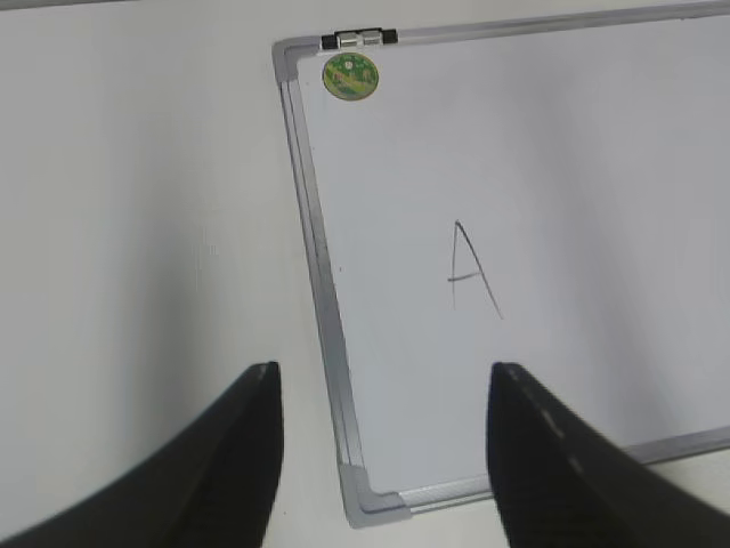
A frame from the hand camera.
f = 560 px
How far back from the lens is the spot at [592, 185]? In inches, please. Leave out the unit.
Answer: 20.9
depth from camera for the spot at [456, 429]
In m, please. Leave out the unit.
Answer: 0.452
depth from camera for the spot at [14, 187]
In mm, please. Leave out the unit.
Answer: 485
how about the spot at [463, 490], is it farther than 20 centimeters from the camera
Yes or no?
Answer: yes
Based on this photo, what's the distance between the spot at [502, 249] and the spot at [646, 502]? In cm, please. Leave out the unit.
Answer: 44.5
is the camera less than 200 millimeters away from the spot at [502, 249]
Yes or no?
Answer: no
